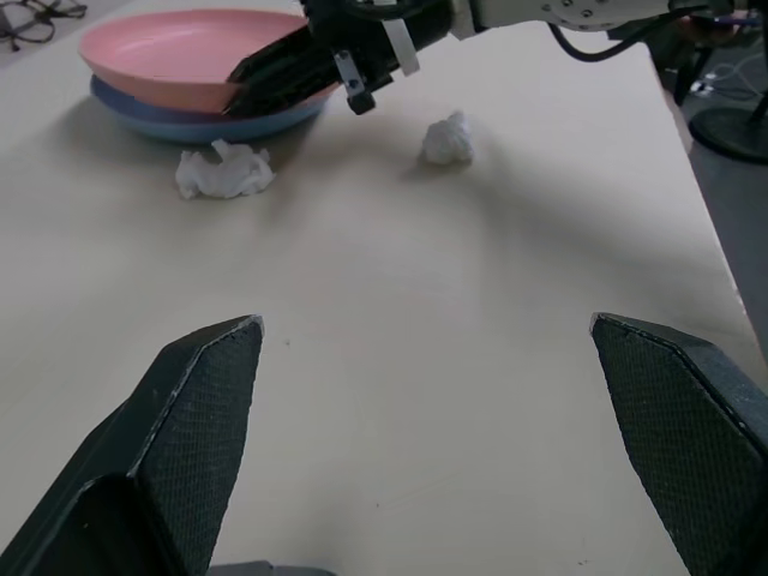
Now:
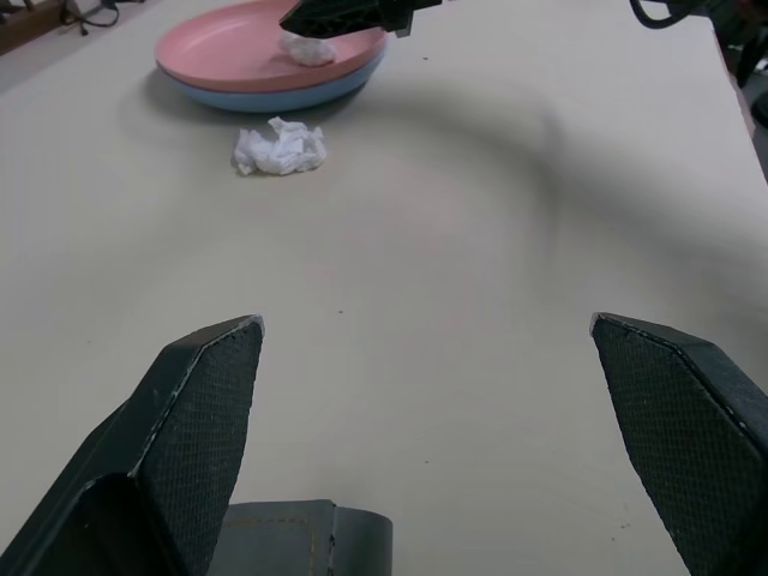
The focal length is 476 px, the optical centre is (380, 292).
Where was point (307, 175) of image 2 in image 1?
[253, 199]
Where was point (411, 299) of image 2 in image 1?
[360, 328]
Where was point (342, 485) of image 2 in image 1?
[286, 533]
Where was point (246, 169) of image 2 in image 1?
[188, 193]
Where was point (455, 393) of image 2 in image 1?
[406, 426]
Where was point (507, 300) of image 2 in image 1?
[458, 327]
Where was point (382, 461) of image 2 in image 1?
[329, 504]
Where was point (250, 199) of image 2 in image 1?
[191, 224]
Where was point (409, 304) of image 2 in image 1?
[358, 333]
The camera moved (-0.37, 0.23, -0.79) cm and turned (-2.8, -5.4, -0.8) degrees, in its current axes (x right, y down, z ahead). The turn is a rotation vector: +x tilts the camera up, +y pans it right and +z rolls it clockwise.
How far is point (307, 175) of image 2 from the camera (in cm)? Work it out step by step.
Match in image 1: (253, 199)
Lens distortion: small
With the camera's turn undone = (253, 199) rotated by (2.8, 5.4, 0.8) degrees = (300, 175)
Shift in x = 300 - 307 = -7 px, too small to triangulate
Depth by eye ≈ 30.7 cm
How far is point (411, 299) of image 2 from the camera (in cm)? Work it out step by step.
Match in image 1: (360, 328)
Lens distortion: small
With the camera's turn undone = (360, 328) rotated by (2.8, 5.4, 0.8) degrees = (405, 305)
Shift in x = 405 - 411 = -6 px, too small to triangulate
Depth by eye ≈ 23.4 cm
